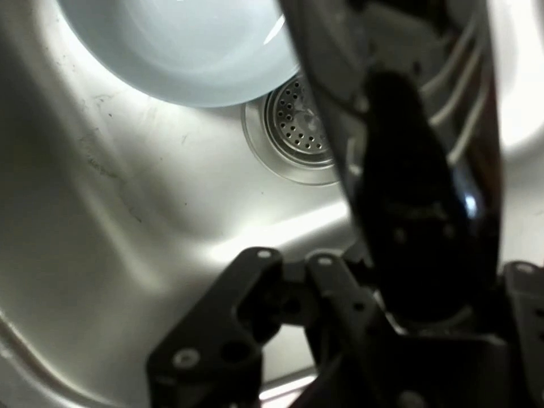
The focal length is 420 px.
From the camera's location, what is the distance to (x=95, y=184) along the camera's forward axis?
36.3cm

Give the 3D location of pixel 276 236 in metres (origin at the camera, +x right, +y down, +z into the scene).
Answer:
(0.004, 0.030, 0.383)

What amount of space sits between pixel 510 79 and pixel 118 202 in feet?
1.144

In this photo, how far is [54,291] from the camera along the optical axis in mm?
292

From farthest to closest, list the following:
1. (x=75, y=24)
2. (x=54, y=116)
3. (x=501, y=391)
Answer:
(x=54, y=116)
(x=75, y=24)
(x=501, y=391)

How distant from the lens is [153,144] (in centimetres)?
36.3

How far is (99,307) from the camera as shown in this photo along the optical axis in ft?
1.040

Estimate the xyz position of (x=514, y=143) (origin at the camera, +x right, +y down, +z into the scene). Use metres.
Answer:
(0.209, -0.052, 0.347)

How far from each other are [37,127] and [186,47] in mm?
130

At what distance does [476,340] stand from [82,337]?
0.893 ft

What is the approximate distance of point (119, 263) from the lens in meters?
0.359

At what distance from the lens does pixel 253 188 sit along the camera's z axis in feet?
1.222

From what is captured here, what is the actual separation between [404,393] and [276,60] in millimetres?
287

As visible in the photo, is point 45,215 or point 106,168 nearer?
point 45,215

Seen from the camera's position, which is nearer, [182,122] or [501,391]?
[501,391]

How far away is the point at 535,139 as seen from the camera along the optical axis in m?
0.341

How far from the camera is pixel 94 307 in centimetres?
31.4

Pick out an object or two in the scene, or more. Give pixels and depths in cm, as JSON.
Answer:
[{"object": "tap nozzle", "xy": [413, 193], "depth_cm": 11.1}, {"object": "drain", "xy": [295, 126], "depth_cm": 35.5}]
